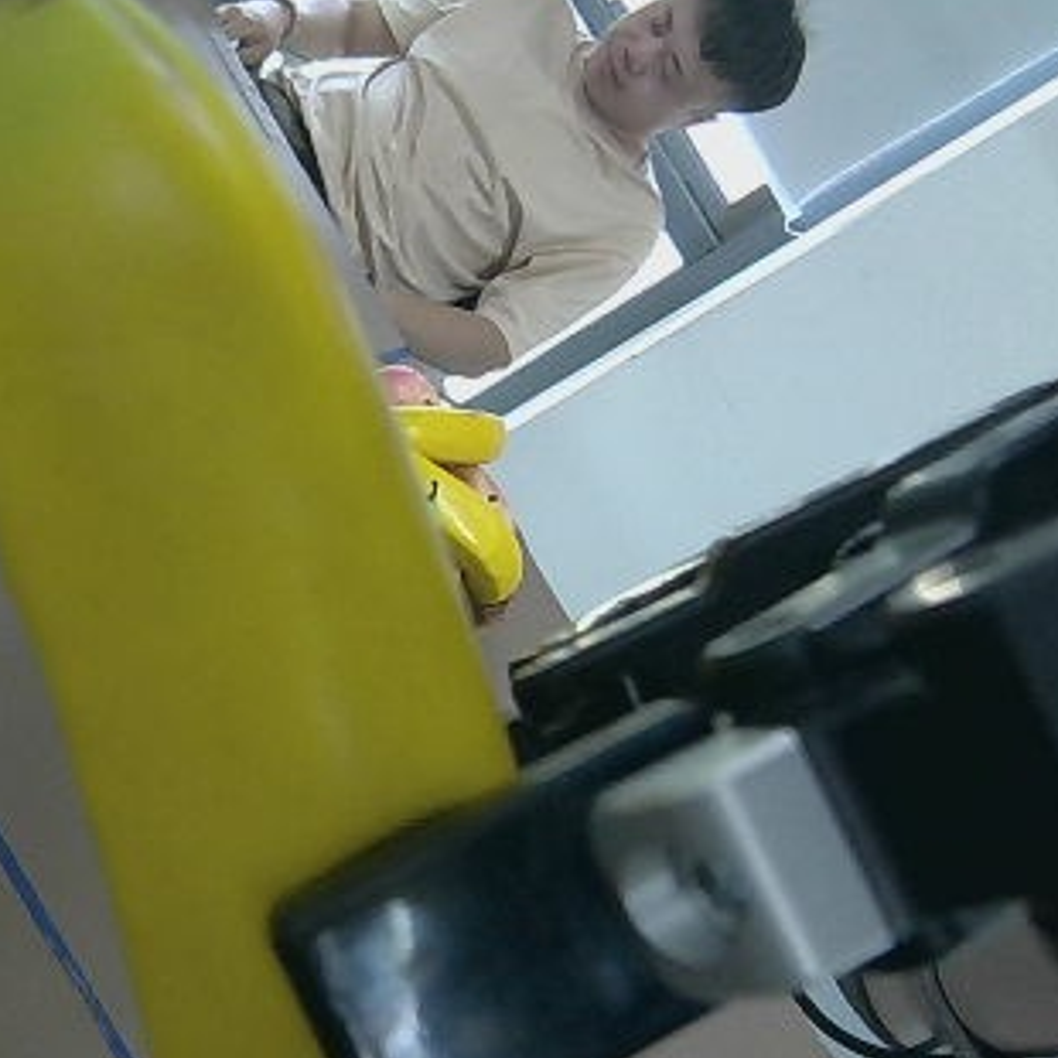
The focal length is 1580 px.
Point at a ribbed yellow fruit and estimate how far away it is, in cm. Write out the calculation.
Location: (237, 602)
Endpoints: (55, 700), (462, 613)
Span in the image = sqrt((462 - 55)**2 + (700 - 613)**2) = 416 px
Real span ~ 3.8 cm
Distance = focal length * real span / span in the image = 1580 * 3.8 / 416 = 14.4 cm
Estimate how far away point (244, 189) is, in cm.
14.3
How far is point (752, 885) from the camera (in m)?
0.12
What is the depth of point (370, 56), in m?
2.20
